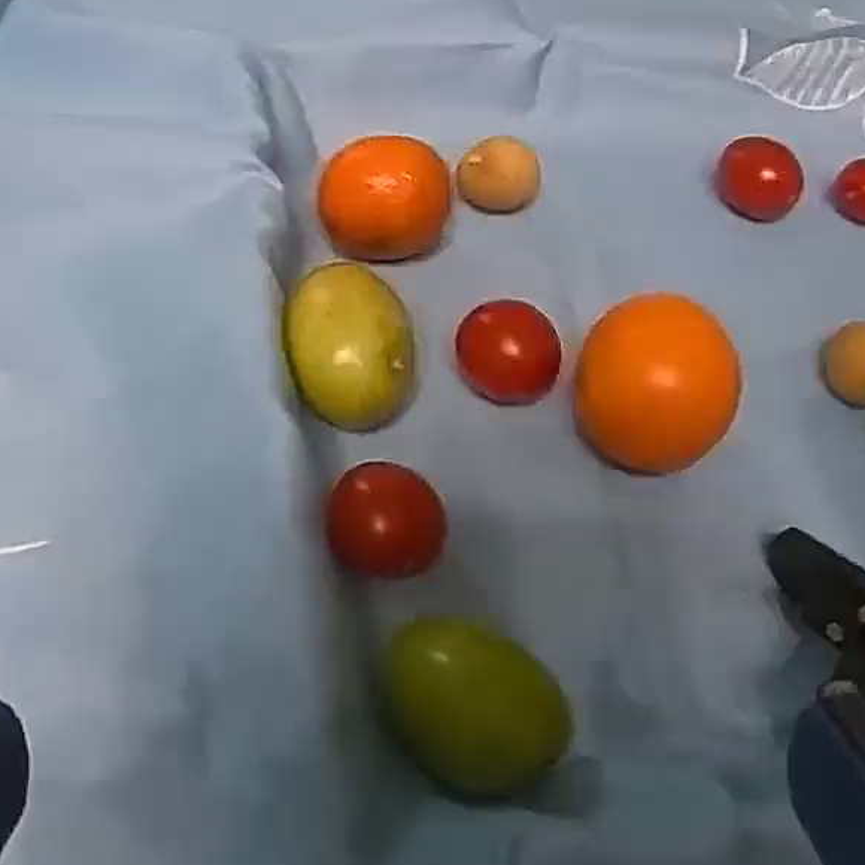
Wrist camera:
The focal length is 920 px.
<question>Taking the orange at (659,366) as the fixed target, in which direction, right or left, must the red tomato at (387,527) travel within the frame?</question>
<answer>Right</answer>
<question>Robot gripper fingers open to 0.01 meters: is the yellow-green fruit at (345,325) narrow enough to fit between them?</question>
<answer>No</answer>
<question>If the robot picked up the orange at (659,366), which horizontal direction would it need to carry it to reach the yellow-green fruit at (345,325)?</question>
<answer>Left</answer>
